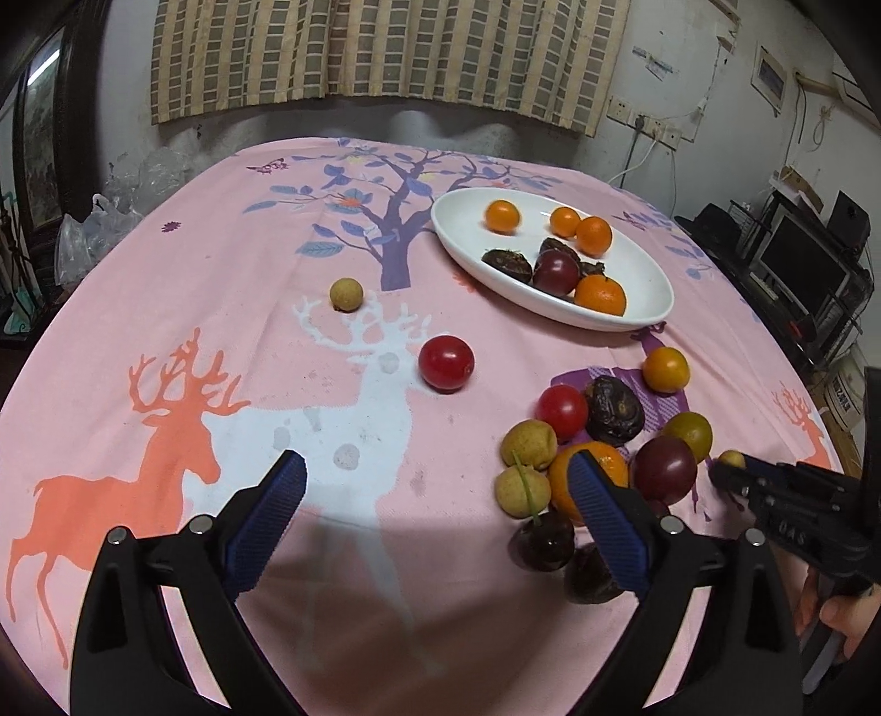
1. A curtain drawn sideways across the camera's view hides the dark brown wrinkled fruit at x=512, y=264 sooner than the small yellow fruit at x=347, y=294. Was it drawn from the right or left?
right
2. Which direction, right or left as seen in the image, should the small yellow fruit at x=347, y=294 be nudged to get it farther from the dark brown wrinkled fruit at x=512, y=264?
left
